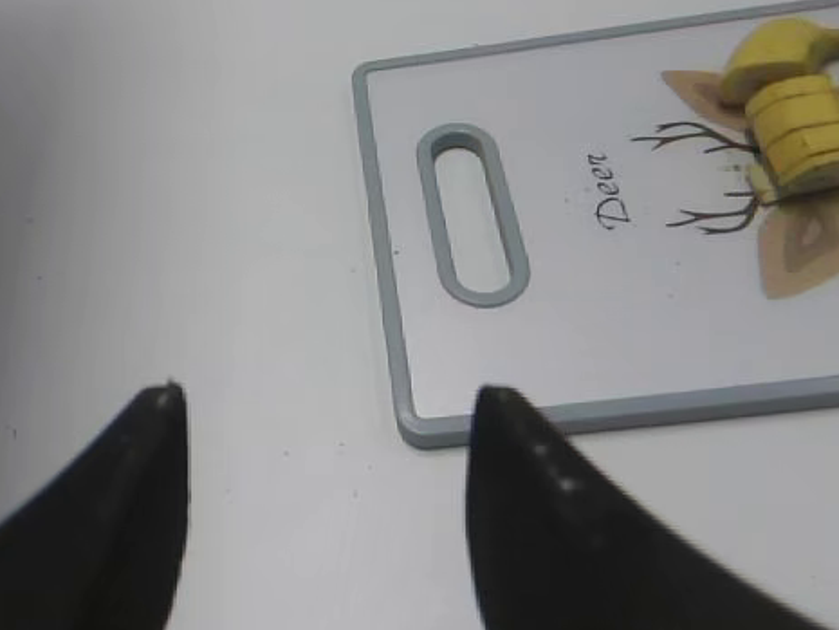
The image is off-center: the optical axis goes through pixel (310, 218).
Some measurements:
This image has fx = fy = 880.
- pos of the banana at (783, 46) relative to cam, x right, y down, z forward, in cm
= (22.2, -8.0, 41.9)
